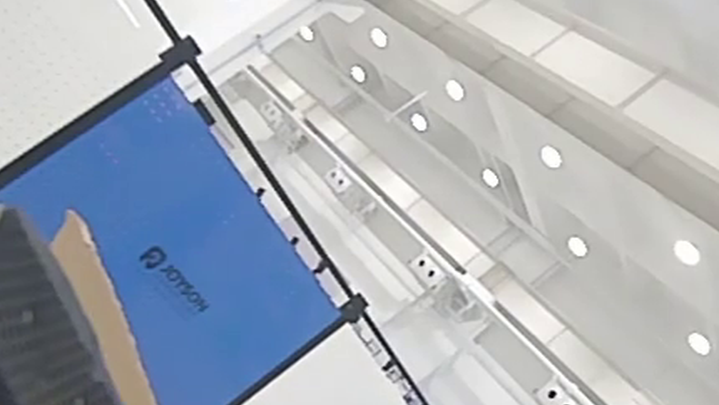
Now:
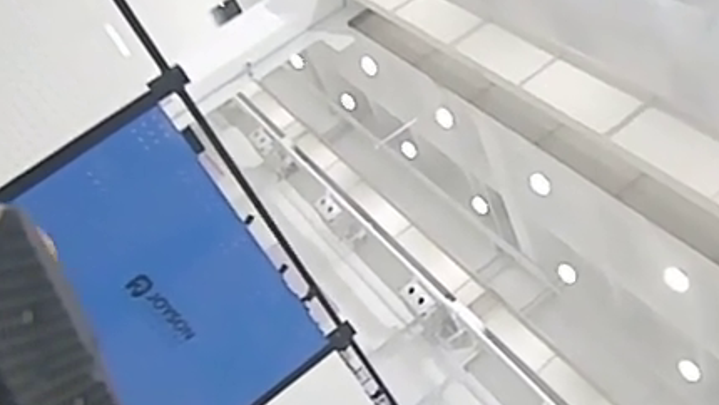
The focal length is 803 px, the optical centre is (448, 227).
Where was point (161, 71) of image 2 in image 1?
[173, 42]
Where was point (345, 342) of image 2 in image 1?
[357, 314]
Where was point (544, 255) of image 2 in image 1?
[554, 228]
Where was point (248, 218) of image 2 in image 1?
[260, 190]
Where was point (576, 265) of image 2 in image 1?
[586, 238]
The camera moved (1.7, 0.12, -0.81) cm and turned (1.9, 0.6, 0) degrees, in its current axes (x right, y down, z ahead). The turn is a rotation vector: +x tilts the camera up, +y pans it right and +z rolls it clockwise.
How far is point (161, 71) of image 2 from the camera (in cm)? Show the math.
In image 1: (173, 42)
Lens distortion: small
With the camera's turn undone = (173, 42) rotated by (-1.9, -0.6, 0) degrees = (166, 69)
Parallax in x = 166 - 161 = 5 px, too small to triangulate
Depth by eye: about 260.0 cm
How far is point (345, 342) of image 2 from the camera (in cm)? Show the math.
In image 1: (357, 314)
Lens distortion: small
With the camera's turn undone = (357, 314) rotated by (-1.9, -0.6, 0) degrees = (348, 341)
Parallax in x = 348 - 345 = 3 px, too small to triangulate
Depth by eye: about 371.3 cm
